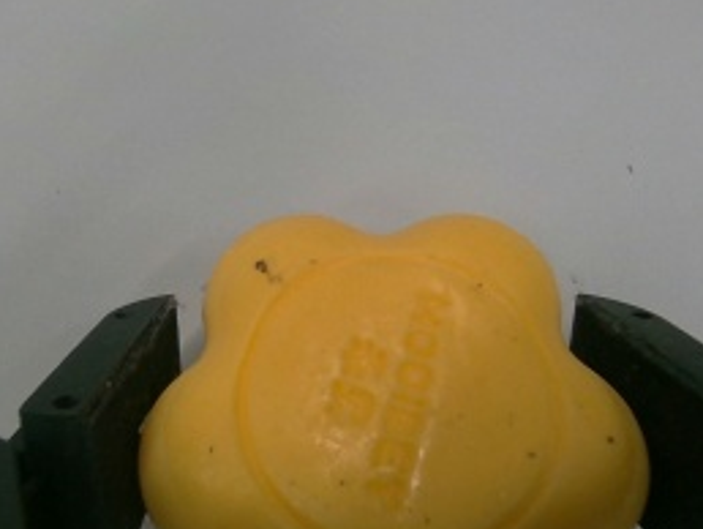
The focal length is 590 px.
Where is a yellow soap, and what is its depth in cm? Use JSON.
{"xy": [393, 464], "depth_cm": 6.5}
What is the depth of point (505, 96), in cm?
12.6
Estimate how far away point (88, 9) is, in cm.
13.5
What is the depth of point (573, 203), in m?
0.12
